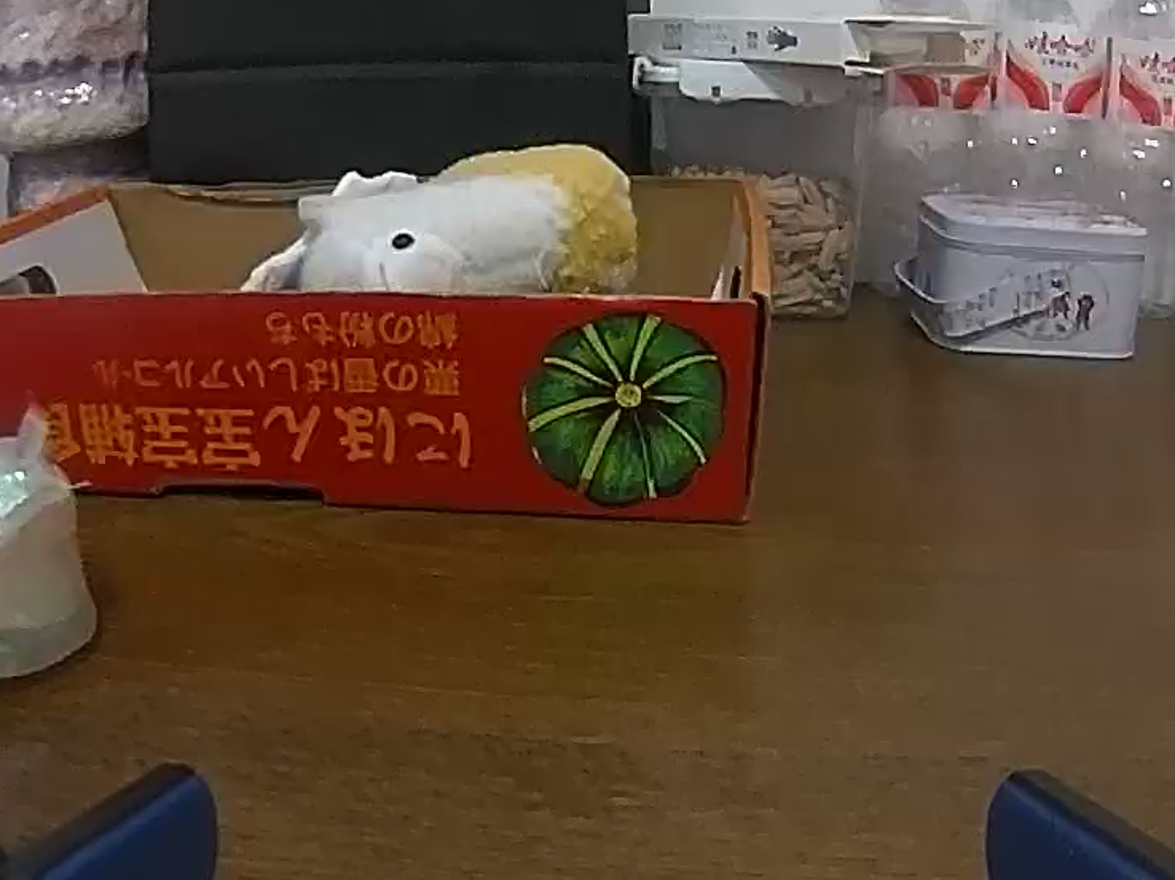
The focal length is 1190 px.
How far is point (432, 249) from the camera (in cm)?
34.9
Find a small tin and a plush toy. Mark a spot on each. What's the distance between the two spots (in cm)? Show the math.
Small tin: at (1005, 279), depth ≈ 51.8 cm
Plush toy: at (544, 214), depth ≈ 37.2 cm
Gap across the image ≈ 20.3 cm
Depth gap = 51.8 − 37.2 = 14.6 cm
Straight-line distance = √(gap across the image² + depth gap²) = √(20.3² + 14.6²) = 25.0 cm
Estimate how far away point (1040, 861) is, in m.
0.118
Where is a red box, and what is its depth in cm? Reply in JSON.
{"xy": [102, 308], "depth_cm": 34.6}
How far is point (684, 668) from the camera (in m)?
0.290
